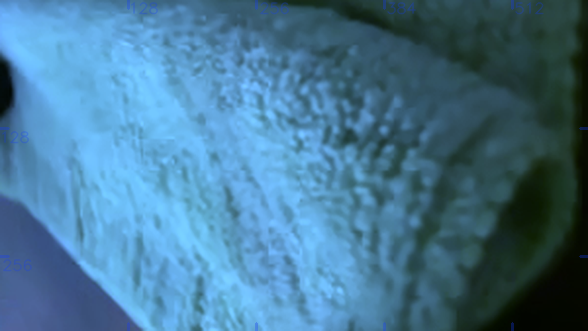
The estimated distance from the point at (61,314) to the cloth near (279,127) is 0.394 metres.
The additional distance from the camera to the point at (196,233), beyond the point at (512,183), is 0.073 metres.
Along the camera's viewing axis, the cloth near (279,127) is 0.081 metres out.
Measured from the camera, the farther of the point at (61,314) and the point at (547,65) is the point at (61,314).
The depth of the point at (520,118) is 0.063 metres.
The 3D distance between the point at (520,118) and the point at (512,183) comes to 0.007 metres.
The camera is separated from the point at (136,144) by 0.147 metres.
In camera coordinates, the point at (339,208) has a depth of 0.072 metres.
